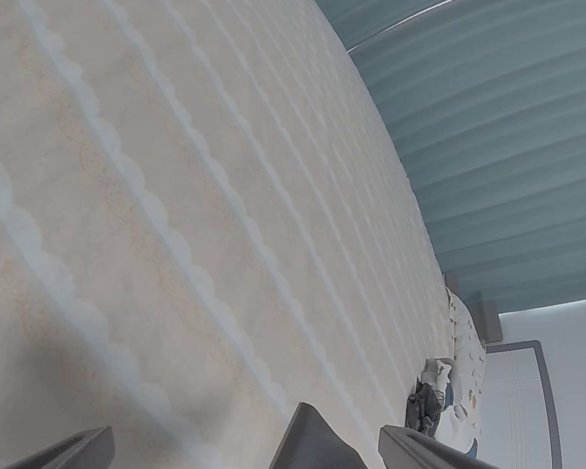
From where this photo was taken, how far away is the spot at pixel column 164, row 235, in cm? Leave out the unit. 17.2
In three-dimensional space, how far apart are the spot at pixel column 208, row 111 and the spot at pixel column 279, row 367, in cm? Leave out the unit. 23.1
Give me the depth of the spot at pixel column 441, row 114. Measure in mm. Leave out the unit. 1360
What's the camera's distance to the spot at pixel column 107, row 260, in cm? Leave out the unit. 13.5
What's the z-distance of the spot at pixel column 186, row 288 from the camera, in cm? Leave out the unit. 17.3
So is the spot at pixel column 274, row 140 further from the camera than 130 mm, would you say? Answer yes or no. yes
